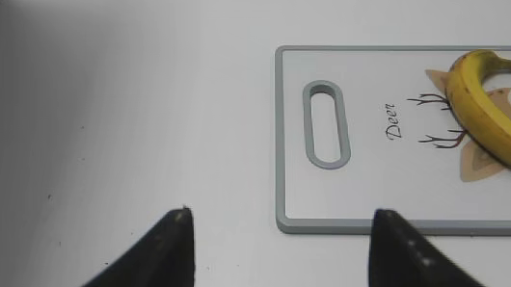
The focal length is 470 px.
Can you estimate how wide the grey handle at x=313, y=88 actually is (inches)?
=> 1.6 in.
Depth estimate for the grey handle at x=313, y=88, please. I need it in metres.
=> 0.492 m.
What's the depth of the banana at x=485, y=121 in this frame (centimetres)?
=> 42.4 cm.
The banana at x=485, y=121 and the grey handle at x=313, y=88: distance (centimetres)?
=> 16.5 cm.
